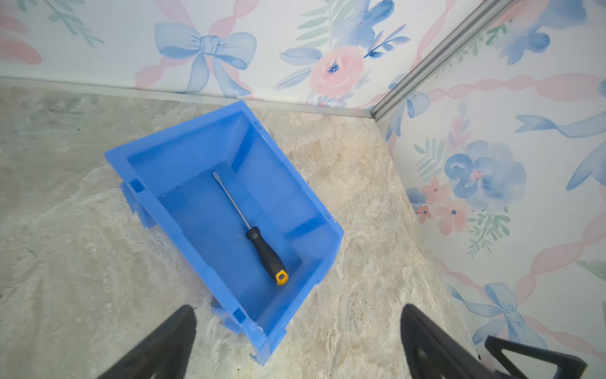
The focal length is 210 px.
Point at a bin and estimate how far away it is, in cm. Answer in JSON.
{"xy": [183, 210], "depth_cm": 27.3}
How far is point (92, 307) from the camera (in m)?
0.207
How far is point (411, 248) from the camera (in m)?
0.520
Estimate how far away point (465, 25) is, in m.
0.454
